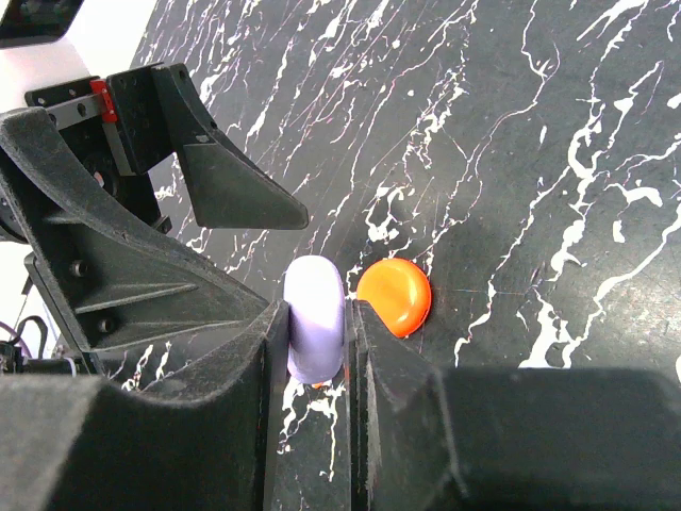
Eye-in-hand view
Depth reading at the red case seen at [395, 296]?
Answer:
24.9 cm
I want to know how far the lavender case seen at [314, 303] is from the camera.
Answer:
14.3 cm
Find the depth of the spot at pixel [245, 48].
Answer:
44.7 cm
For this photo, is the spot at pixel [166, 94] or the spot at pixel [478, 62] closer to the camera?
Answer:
The spot at pixel [166, 94]
